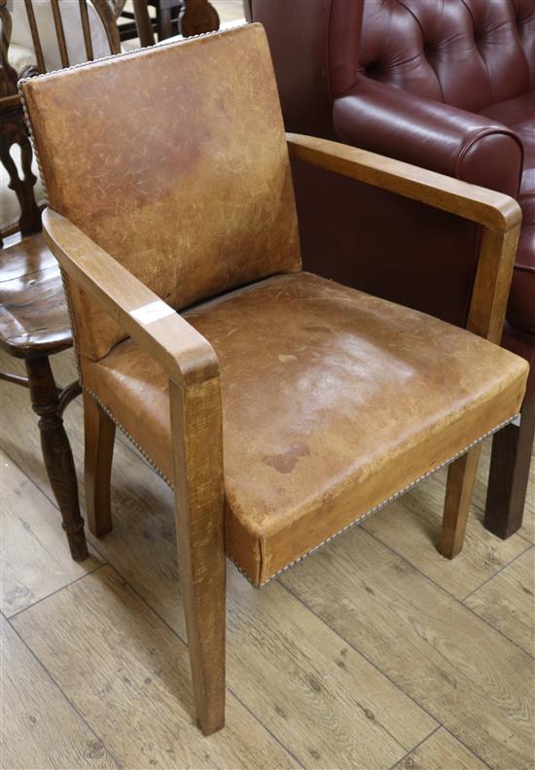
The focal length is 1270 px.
Q: What's the depth to the front leg of chair at 201,538? Roughly is fine.
A: 1.8 meters
Q: What's the depth to the leather seat cushion at 319,405? Roughly is fine.
A: 1.9 meters
Q: What's the depth to the spot at pixel 29,240? Roughly is fine.
A: 2.3 meters
